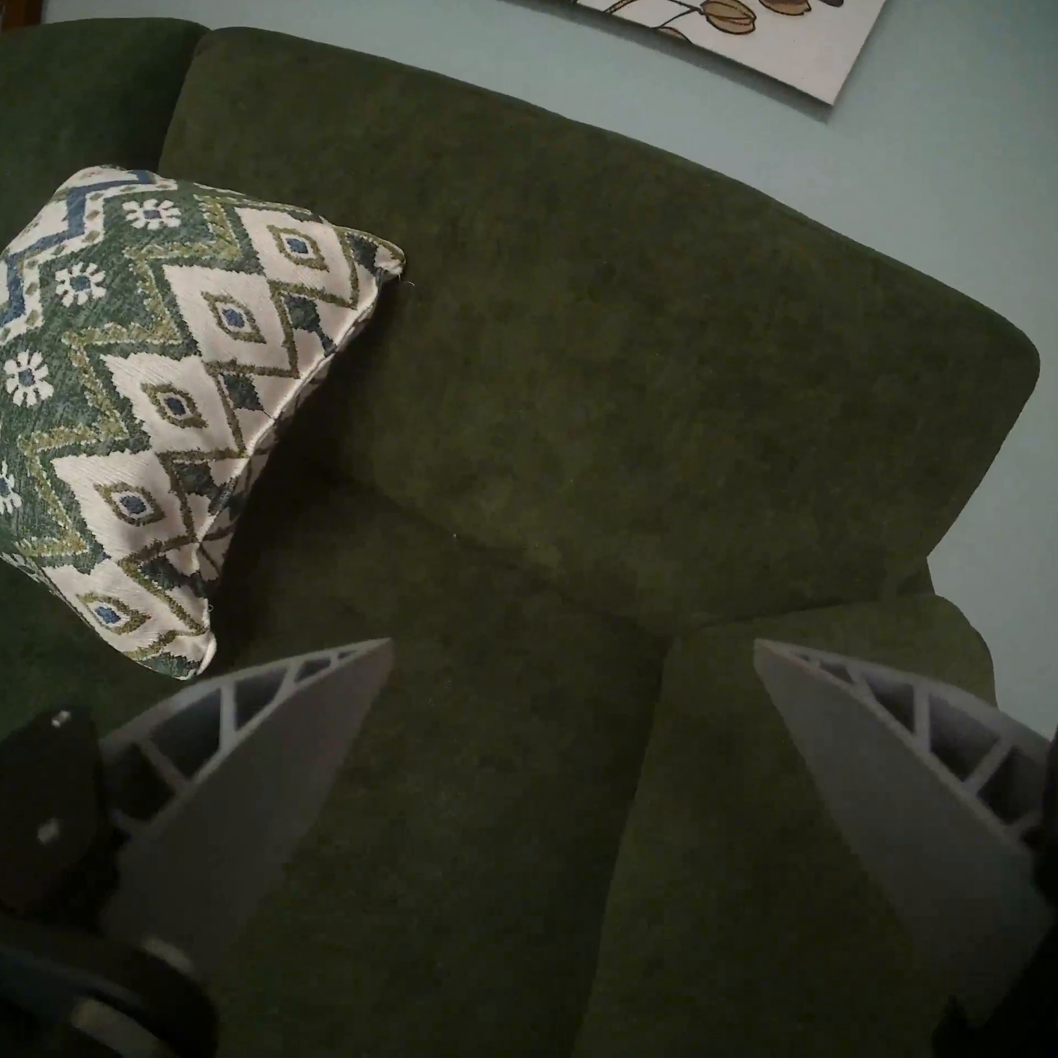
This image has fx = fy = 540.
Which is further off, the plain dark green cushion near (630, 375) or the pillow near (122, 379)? The plain dark green cushion, by depth.
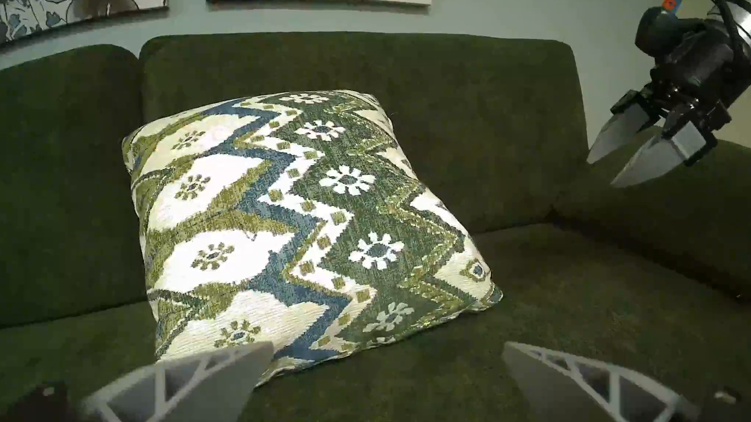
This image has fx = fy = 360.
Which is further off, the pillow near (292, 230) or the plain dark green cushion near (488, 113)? The plain dark green cushion, by depth.
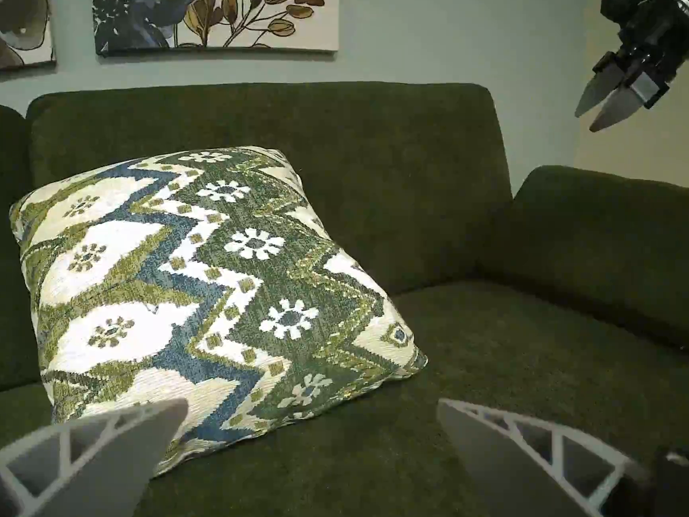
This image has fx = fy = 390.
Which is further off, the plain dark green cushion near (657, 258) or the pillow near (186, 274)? The plain dark green cushion, by depth.
